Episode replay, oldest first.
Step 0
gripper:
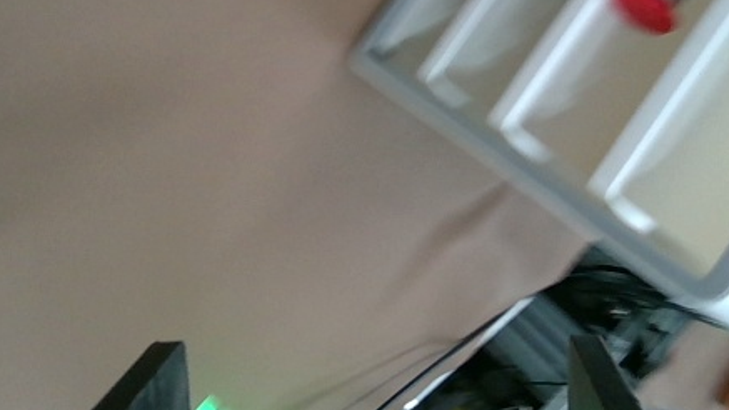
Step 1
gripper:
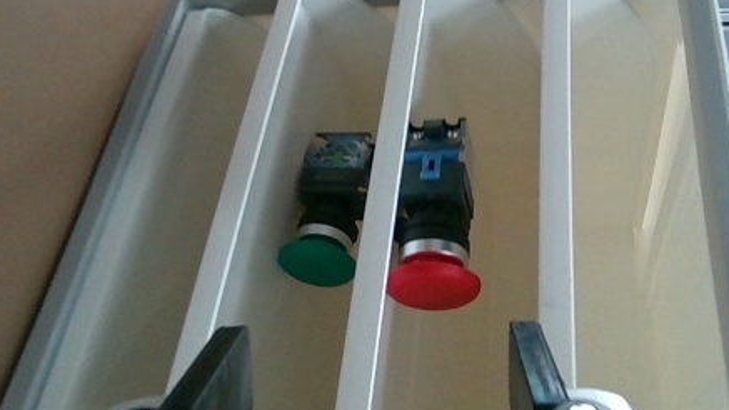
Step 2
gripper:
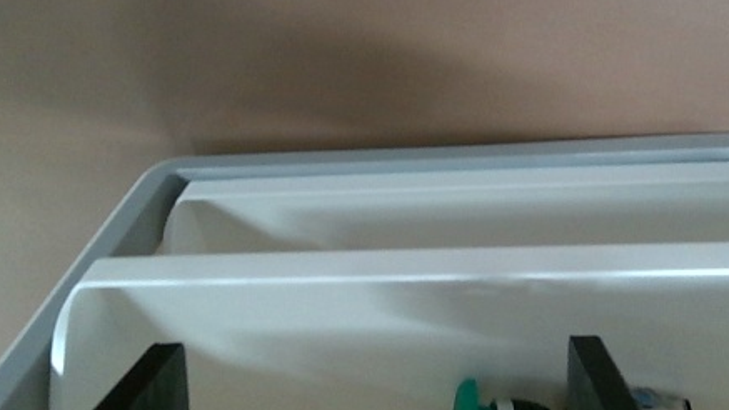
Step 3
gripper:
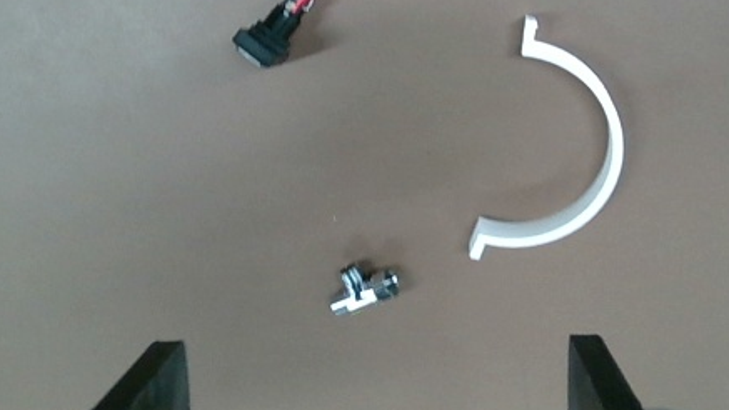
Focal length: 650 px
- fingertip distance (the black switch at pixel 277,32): 33.6 cm.
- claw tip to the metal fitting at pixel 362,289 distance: 38.4 cm.
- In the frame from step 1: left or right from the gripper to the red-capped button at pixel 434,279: Right.
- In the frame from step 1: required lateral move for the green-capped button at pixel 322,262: Left.
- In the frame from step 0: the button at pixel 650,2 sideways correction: Right: 13.2 cm.
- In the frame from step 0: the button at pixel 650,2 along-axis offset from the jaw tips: 19.1 cm.
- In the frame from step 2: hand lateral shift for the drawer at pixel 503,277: Right: 3.4 cm.
